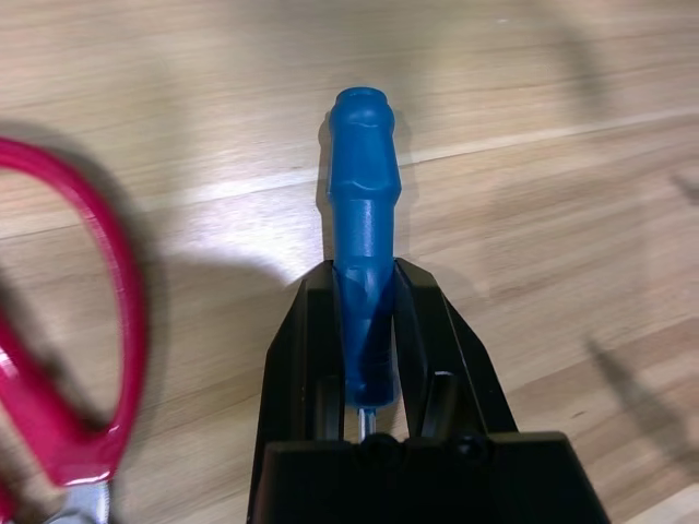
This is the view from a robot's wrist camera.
The real-world distance between pixel (x=147, y=241) and the small blue-handled screwdriver near (x=365, y=207) is approximately 6.6 cm.
The small blue-handled screwdriver near (x=365, y=207) has a depth from the camera of 11.7 cm.
In camera coordinates, pixel (x=363, y=306) has a depth of 11.9 cm.
From the viewpoint of this photo, pixel (x=434, y=448) is 6.4 cm away.
The distance between the lens and pixel (x=60, y=258) is 12.5 cm.
